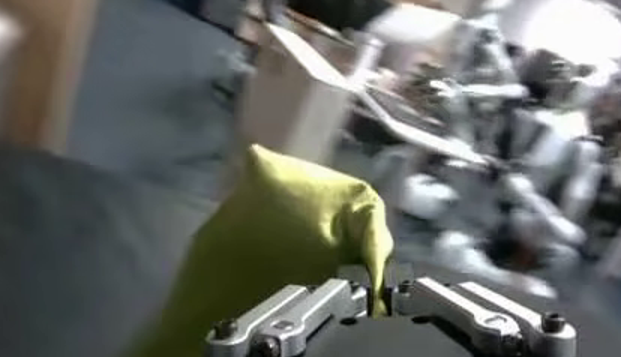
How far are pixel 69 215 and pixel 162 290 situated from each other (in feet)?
0.46

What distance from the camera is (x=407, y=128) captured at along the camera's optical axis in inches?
65.28

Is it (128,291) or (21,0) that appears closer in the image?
(128,291)

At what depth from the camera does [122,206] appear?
0.61m

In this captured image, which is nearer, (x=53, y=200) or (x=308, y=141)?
(x=53, y=200)

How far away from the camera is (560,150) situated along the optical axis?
81.77 inches

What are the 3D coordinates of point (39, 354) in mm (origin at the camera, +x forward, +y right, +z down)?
(396, -203, 132)

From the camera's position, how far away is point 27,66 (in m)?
1.13

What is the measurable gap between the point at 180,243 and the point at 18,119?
2.585 ft

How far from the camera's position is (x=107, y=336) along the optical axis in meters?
0.43

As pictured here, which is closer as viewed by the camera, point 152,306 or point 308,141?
point 152,306

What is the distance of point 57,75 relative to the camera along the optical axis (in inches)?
44.55

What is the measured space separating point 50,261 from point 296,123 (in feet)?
3.08

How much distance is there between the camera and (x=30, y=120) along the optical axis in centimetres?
115.8

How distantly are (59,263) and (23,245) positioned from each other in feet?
0.12

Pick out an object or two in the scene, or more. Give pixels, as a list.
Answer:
- green fabric (278, 237)

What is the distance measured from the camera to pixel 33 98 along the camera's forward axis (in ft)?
3.77

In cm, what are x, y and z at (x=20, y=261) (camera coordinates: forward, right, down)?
(47.1, -26.0, 7.4)
